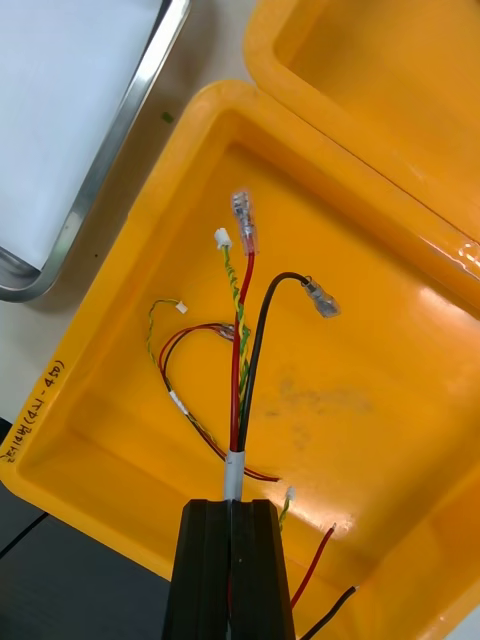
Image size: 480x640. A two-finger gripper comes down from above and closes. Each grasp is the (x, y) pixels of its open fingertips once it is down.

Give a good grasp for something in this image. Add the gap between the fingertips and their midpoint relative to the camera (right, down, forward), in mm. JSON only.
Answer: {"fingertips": [[237, 323], [358, 284]], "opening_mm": 81, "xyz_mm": [42, -10, 256]}

